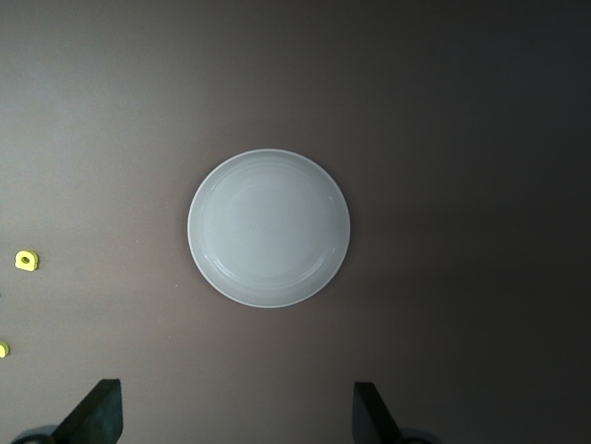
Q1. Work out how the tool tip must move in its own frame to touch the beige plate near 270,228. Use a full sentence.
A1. For the tool tip to get to the beige plate near 270,228, move it 0.018 metres right, 0.044 metres up and 0.345 metres forward.

